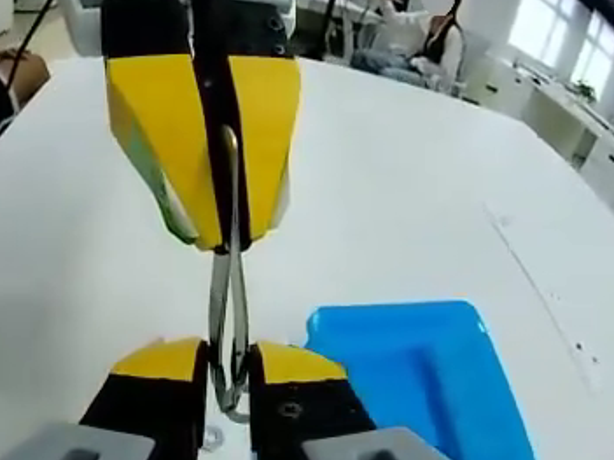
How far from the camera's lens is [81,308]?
7.63 inches

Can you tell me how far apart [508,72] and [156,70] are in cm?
347.7

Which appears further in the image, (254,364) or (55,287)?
(55,287)

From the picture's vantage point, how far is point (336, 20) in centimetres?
200.8

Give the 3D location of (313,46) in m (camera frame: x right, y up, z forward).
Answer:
(0.079, 1.138, 2.126)

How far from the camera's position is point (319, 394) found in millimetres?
83

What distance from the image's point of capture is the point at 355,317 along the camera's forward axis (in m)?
0.201

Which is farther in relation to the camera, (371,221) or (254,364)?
(371,221)

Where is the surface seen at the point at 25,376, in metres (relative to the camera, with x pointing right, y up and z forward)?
(-0.146, -0.089, 0.148)

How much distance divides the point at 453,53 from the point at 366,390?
2.163 m

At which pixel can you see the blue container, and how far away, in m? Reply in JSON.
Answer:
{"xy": [439, 396], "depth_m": 0.229}

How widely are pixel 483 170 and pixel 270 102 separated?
561 millimetres

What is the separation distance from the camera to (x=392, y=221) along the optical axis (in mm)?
370

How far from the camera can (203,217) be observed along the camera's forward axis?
0.082 m

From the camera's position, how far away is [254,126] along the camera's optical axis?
8.9 cm

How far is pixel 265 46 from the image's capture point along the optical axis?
0.094 meters

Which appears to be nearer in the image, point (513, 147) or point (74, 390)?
point (74, 390)

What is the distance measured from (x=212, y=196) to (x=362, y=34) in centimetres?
237.1
